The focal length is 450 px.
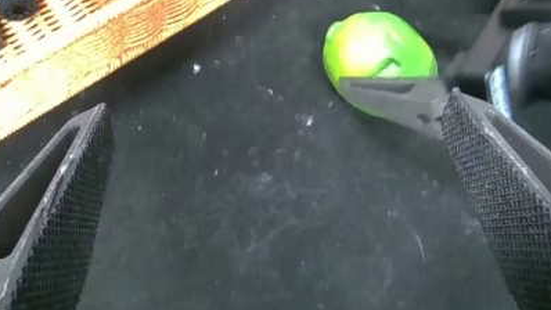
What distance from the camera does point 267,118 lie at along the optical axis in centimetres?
32.4

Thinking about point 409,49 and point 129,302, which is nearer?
point 129,302

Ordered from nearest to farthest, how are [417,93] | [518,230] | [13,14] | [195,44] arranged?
[518,230] < [417,93] < [13,14] < [195,44]

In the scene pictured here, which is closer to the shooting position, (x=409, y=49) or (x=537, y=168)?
(x=537, y=168)

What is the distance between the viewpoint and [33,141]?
0.285 metres

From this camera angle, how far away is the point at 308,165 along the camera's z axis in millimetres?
320

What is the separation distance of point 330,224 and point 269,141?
0.071 meters

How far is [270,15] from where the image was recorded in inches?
13.65

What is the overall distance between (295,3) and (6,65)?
21.7cm

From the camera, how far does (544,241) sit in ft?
0.286

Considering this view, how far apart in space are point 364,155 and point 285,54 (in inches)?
3.78

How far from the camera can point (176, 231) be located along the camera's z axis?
0.290m

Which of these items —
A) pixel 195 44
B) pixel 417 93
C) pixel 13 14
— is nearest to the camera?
pixel 417 93

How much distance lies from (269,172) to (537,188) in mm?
230

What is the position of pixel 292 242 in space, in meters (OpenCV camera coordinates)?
(0.011, 0.058, 0.303)

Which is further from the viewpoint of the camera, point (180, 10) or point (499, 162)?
point (180, 10)

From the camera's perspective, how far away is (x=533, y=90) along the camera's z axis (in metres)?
0.235

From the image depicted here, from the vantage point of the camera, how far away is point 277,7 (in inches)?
13.78

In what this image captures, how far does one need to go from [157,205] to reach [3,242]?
21.5cm

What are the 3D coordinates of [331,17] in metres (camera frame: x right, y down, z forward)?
(0.045, -0.111, 0.357)

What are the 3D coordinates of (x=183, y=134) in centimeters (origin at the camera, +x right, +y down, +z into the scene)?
(-6.4, -1.4, 30.7)

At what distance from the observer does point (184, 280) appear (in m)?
0.283
